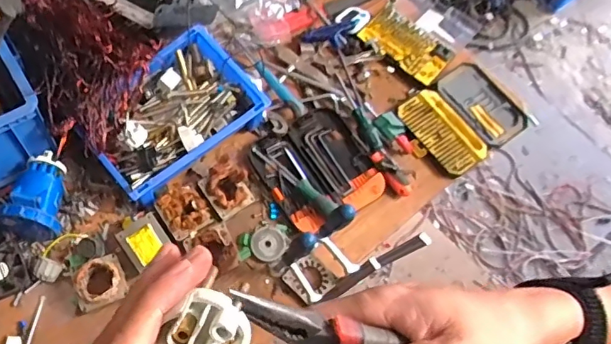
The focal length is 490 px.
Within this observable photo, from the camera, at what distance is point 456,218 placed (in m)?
1.92

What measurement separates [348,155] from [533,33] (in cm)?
198.0

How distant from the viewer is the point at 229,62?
93.8 centimetres

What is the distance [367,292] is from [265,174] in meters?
0.69

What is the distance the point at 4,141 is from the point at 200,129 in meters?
0.33

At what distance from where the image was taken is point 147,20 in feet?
2.87

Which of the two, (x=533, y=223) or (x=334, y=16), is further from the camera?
(x=533, y=223)

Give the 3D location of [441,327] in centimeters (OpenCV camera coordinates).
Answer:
(6.6, 7.8, 25.6)

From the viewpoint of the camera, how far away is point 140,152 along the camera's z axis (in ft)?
2.61

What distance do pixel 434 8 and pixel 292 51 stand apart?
38.0 cm

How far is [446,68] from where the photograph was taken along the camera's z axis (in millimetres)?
1148

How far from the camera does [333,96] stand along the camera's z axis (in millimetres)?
1050

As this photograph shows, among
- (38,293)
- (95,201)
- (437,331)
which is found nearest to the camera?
(437,331)

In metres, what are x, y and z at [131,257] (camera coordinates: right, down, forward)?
(-0.296, 0.146, 0.795)

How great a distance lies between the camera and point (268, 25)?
1.09m

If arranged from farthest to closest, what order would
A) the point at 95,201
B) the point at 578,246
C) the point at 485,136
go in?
the point at 578,246 > the point at 485,136 > the point at 95,201

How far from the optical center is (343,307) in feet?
0.88

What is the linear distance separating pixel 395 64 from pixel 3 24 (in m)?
0.78

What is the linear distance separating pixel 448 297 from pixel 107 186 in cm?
74.7

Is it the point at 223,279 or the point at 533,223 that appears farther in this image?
the point at 533,223

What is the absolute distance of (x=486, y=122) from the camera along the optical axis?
1.12 metres

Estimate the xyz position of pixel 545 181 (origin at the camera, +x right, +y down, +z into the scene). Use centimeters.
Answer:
(95.5, 4.8, 219.9)

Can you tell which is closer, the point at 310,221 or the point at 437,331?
the point at 437,331
